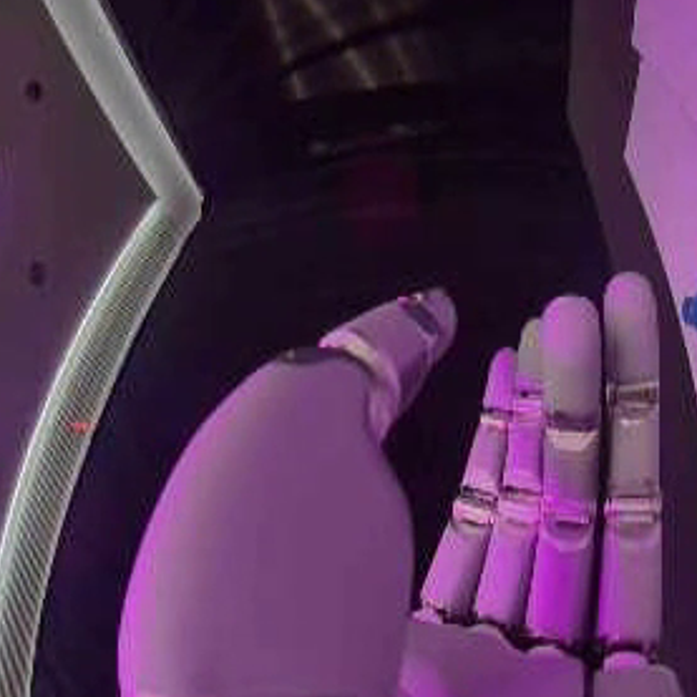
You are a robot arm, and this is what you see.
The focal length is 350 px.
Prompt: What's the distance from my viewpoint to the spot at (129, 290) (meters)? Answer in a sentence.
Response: The spot at (129, 290) is at a depth of 1.561 meters.

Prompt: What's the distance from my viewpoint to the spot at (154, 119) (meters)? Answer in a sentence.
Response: The spot at (154, 119) is at a depth of 1.713 meters.

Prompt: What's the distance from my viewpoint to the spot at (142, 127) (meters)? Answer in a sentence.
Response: The spot at (142, 127) is at a depth of 1.641 meters.

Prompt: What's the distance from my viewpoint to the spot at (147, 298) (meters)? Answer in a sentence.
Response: The spot at (147, 298) is at a depth of 1.625 meters.

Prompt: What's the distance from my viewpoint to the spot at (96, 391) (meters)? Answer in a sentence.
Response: The spot at (96, 391) is at a depth of 1.362 meters.

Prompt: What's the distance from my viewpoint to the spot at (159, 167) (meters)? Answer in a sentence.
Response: The spot at (159, 167) is at a depth of 1.747 meters.

